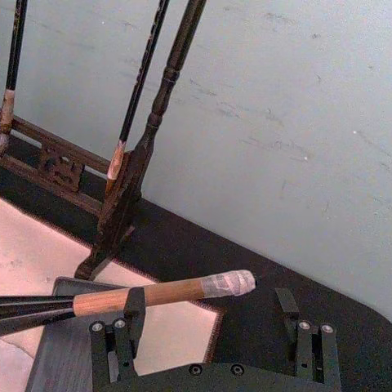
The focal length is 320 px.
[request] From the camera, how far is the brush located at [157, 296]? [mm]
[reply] 200 millimetres
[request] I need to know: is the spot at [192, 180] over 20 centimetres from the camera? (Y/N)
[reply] Y
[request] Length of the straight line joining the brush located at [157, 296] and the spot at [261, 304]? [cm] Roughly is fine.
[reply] 21 centimetres
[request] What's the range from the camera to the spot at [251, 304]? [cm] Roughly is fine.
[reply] 37 centimetres
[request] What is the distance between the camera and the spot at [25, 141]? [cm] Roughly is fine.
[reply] 49 centimetres
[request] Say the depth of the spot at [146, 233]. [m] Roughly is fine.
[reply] 0.42 metres
